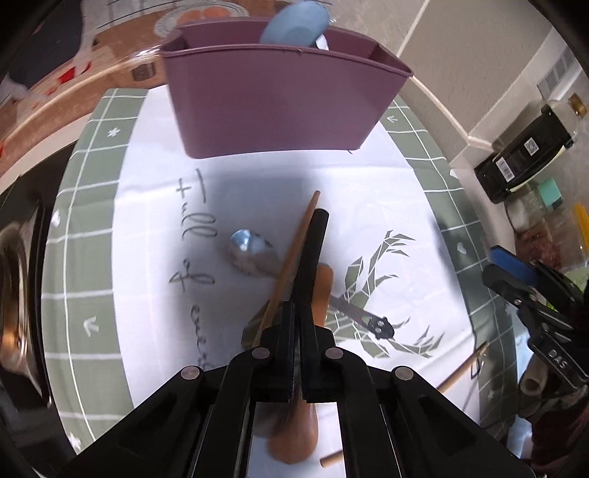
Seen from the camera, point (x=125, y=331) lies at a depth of 5 inches.
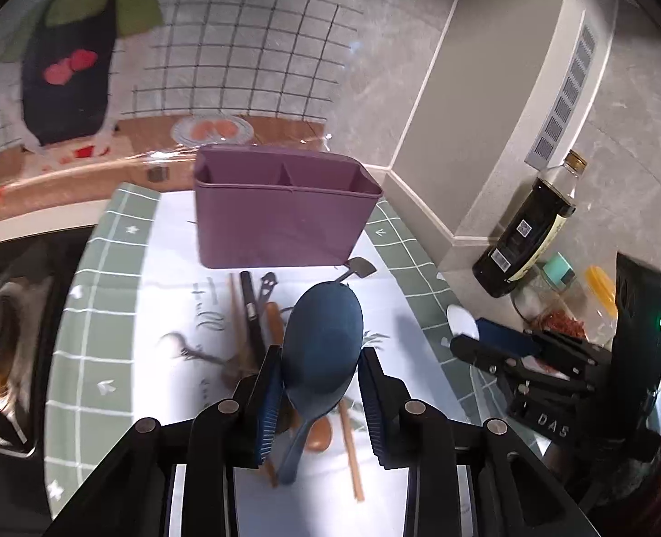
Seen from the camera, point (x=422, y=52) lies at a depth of 13 inches.
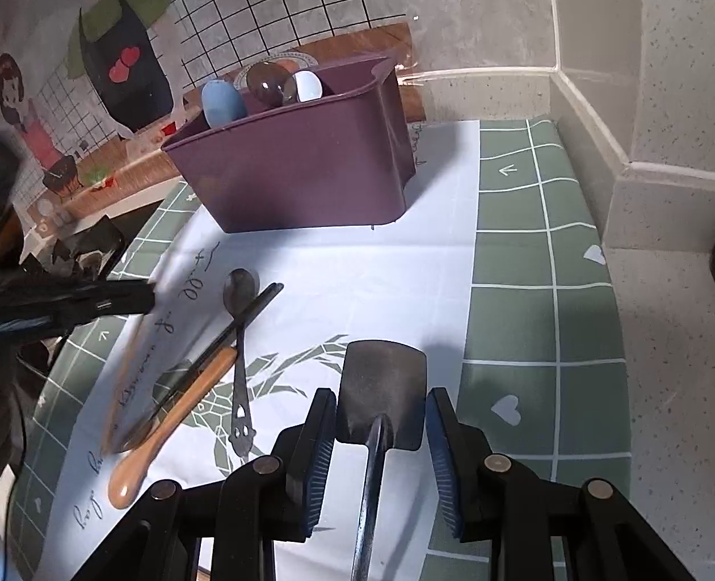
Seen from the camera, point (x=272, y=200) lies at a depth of 10 inches.
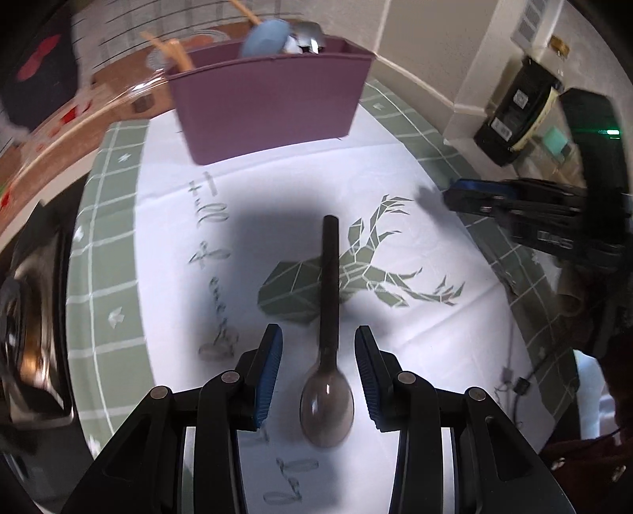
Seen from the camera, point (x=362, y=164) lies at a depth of 9 inches.
